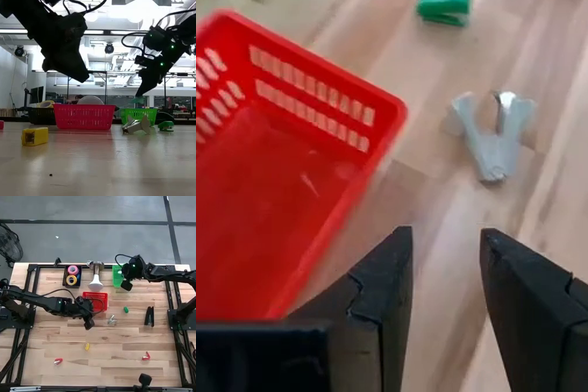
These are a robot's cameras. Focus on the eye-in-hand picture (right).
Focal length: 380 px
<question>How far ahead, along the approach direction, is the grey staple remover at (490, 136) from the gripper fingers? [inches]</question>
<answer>About 6.1 in.</answer>
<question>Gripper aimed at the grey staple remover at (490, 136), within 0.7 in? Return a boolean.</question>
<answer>False</answer>
